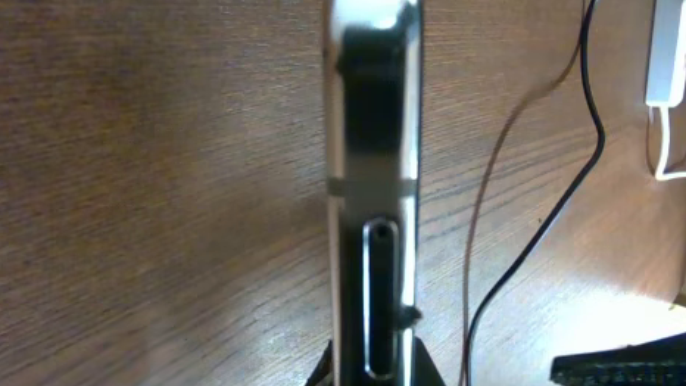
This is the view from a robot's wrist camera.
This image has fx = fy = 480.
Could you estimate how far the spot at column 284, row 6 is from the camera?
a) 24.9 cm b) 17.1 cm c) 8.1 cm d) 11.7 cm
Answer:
b
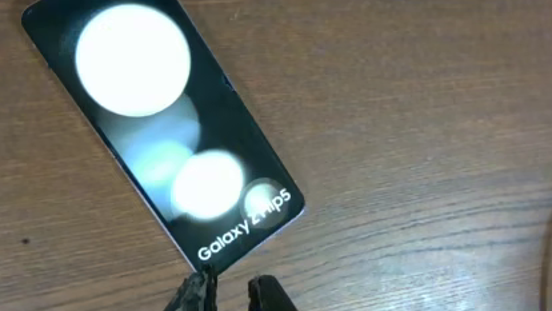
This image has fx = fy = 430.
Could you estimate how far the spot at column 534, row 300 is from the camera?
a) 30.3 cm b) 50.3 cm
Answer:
a
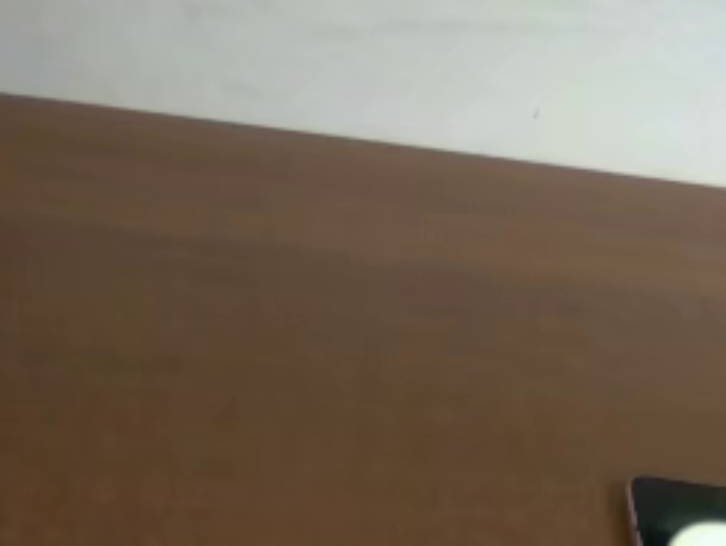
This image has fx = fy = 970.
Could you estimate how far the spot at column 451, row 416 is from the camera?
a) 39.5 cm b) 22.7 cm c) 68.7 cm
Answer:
a
